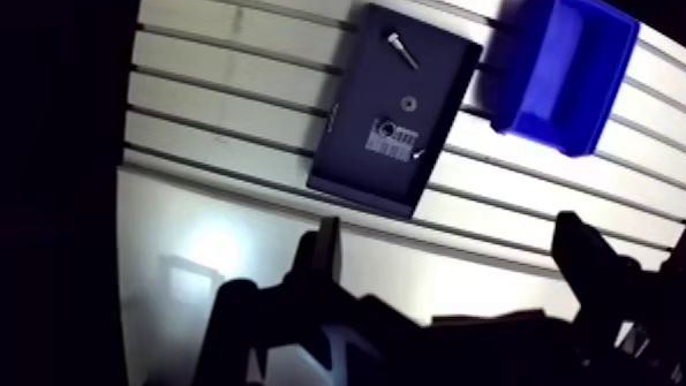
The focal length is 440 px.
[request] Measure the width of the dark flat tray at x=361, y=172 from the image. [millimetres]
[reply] 125mm
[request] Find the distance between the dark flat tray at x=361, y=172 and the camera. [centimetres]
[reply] 50.3cm
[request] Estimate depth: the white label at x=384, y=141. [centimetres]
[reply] 48.9cm
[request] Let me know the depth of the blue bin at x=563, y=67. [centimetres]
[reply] 46.2cm
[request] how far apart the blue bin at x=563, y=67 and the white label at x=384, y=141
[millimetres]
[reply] 224mm
